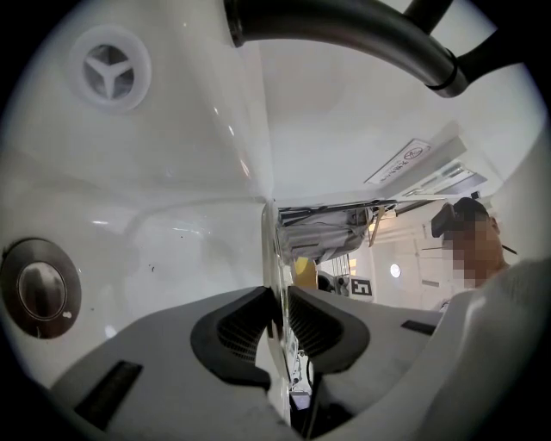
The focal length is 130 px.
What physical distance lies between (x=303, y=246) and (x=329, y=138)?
26.92 inches

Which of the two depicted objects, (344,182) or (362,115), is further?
(344,182)

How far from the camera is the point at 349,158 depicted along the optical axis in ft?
0.938

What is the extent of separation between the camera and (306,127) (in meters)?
0.191

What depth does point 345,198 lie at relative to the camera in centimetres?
53.1

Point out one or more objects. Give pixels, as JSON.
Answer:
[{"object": "black faucet", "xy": [344, 35]}, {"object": "lid", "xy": [273, 251]}, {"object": "drain plug", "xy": [40, 288]}]

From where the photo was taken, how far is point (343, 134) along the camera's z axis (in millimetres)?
211

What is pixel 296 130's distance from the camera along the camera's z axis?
0.195m

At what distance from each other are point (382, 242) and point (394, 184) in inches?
198.39

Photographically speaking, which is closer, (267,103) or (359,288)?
(267,103)

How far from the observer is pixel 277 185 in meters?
0.389

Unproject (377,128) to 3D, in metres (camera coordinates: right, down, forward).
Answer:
(0.202, -0.181, 0.188)

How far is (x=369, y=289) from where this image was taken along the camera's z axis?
25.3 centimetres

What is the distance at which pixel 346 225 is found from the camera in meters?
0.794

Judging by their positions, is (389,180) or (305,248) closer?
(389,180)

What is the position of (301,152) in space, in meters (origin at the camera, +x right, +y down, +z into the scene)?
(0.053, -0.141, 0.256)

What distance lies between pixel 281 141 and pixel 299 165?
97mm

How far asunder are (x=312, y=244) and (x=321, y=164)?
59.7 cm
